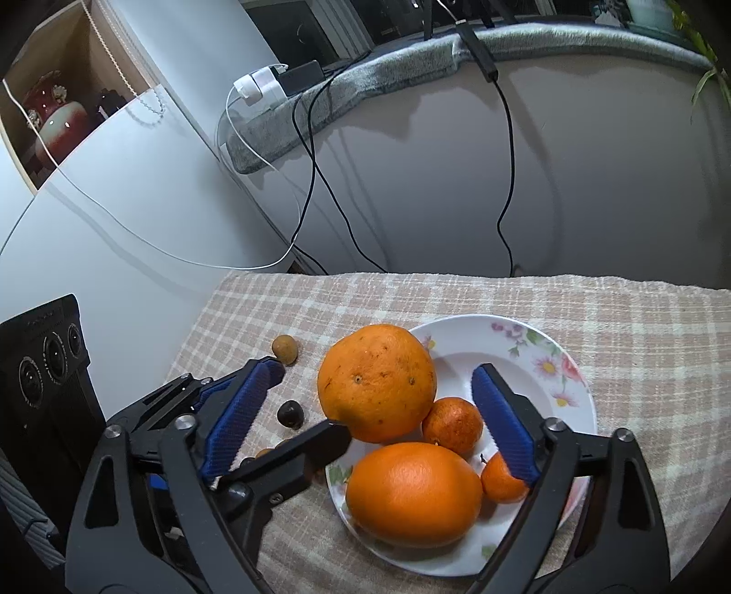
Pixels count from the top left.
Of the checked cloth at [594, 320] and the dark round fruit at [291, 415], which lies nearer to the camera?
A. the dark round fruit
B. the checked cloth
B

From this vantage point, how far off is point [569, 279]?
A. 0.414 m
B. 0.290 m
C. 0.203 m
C

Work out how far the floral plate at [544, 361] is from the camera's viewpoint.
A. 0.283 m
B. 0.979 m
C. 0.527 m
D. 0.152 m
D

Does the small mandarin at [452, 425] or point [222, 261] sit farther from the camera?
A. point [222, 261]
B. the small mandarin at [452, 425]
A

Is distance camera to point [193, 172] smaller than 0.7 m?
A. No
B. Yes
B

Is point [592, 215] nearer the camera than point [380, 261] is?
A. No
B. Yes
B

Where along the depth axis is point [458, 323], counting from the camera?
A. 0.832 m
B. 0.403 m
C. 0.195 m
C

